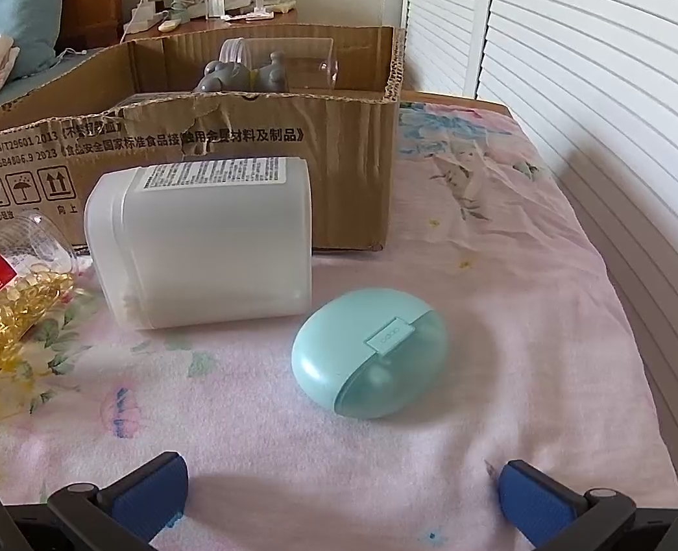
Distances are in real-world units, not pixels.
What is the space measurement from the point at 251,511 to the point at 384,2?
5.126ft

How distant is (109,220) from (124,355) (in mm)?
58

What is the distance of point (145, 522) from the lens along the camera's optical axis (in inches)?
3.70

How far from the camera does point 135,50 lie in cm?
39.4

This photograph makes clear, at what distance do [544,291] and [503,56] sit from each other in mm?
561

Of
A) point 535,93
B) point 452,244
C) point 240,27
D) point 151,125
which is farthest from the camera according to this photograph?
point 535,93

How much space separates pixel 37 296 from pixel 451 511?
0.635 ft

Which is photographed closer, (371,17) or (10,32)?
(10,32)

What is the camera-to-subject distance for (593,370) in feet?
0.58

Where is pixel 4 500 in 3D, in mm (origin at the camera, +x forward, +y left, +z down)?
(128, 121, 75)

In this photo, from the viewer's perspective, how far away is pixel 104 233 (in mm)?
159

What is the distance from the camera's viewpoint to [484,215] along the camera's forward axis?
10.38 inches

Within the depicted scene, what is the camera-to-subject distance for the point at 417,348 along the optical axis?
0.16 metres

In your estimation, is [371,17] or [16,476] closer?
[16,476]

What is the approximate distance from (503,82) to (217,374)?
0.64 meters

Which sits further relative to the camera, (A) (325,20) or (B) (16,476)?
(A) (325,20)

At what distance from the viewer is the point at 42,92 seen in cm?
28.6

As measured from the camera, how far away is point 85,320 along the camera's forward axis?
200 mm

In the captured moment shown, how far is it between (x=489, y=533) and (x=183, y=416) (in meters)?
0.11

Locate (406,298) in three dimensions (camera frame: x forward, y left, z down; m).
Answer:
(0.182, -0.025, 0.008)

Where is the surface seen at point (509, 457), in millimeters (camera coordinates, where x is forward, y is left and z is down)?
(146, -57, 59)

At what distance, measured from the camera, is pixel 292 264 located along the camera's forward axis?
179mm

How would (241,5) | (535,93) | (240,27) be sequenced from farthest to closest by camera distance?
1. (241,5)
2. (535,93)
3. (240,27)
